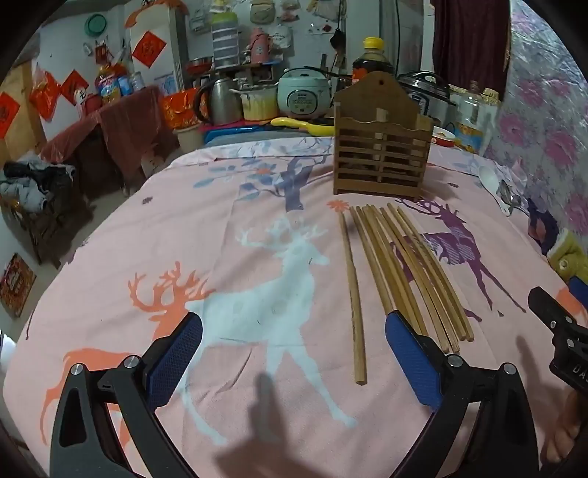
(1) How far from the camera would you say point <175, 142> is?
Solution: 70.5 in
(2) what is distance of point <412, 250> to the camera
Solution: 9.0 in
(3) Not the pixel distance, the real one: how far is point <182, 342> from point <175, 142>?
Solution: 90.8 in
